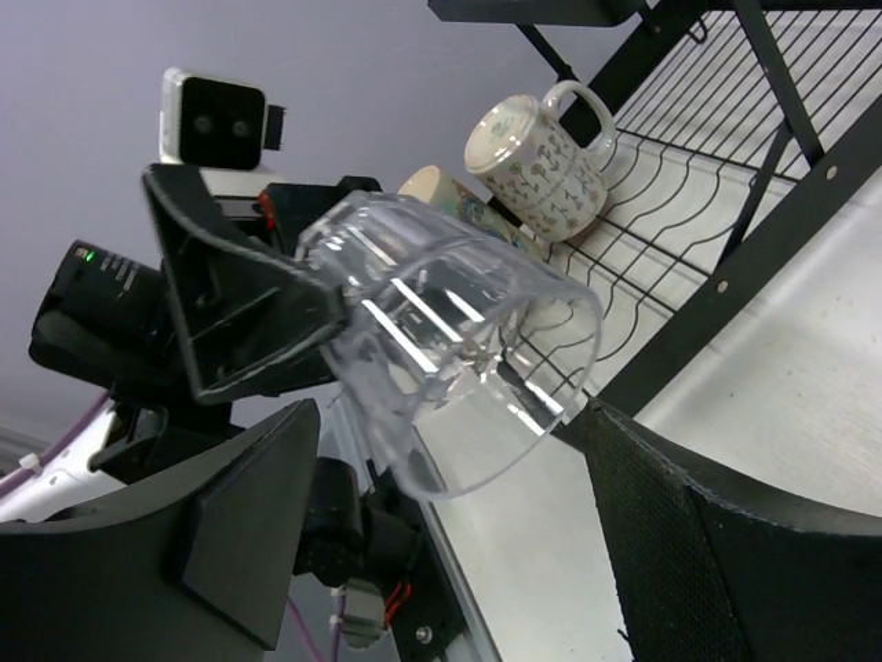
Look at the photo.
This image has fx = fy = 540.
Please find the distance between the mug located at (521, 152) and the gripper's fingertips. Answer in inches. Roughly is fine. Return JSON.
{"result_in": 14}
